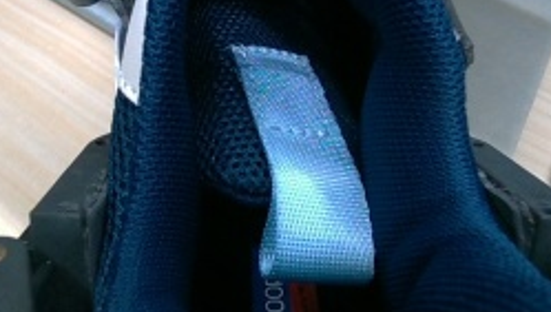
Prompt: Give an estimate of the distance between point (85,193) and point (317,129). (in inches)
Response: roughly 1.6 in

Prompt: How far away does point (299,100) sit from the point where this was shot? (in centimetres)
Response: Its depth is about 8.7 cm.

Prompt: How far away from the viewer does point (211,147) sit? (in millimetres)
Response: Approximately 82 mm.

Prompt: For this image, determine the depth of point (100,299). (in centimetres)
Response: It's 6.8 cm away.

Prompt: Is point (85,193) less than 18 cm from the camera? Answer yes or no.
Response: Yes.

